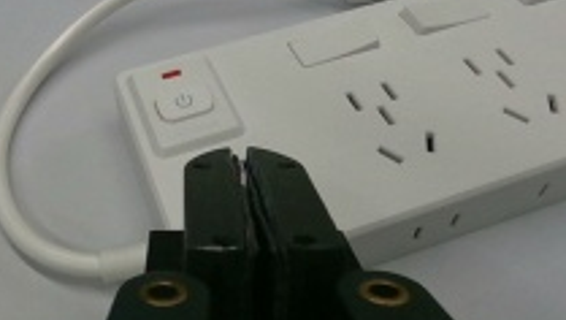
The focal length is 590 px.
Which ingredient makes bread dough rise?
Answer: Yeast
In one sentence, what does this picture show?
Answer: It shows a black two-jawed gripper in front of a white power strip on a light grey surface.
What's the distance from my viewpoint to the power button @ (x=185, y=101) in cm?
Answer: About 18.8cm from the camera.
I'd like the distance from the camera to the surface at (x=1, y=202). Give it in cm.
Answer: Roughly 18.2cm.
does the surface at (x=491, y=136) sit further than 8.6cm away from the lens
Answer yes or no.
Answer: Yes
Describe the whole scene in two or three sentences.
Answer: A white power strip with several outlets, rocker switches and a power button lies on a pale grey surface, with its thick white cable curving around on the left. A black gripper with two jaws close together reaches in from the bottom of the view, in front of the strip. A small red mark or light sits just above the power button.
I'd like the distance from the camera to the surface at (x=369, y=307). Give it in cm.
Answer: That's 7.1cm.
